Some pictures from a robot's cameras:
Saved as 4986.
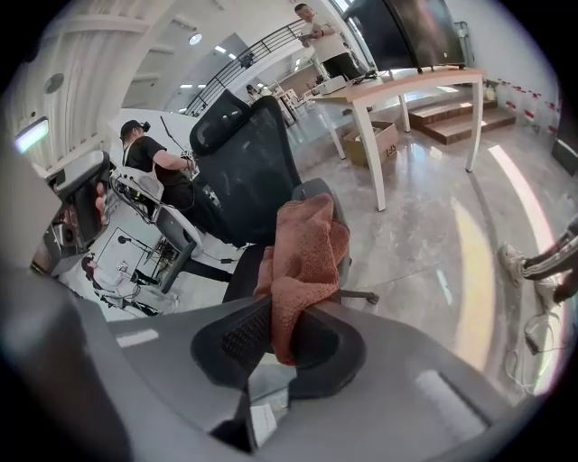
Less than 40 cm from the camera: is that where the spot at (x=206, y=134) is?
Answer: no
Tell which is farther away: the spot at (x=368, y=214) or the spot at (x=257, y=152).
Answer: the spot at (x=368, y=214)
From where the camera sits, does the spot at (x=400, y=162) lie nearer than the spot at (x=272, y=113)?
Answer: no
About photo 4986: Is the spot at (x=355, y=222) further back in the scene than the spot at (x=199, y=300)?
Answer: no
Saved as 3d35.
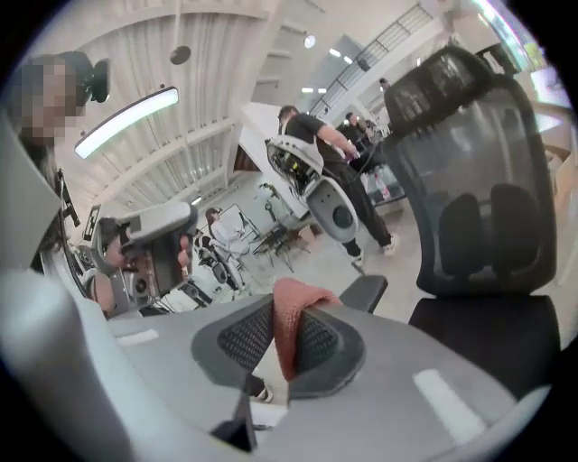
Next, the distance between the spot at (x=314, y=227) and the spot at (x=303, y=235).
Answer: 26.9 cm
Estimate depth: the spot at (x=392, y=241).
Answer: 108.9 cm
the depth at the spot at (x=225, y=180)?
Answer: 427.7 cm
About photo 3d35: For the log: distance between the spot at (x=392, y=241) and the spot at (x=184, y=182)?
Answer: 438.0 cm
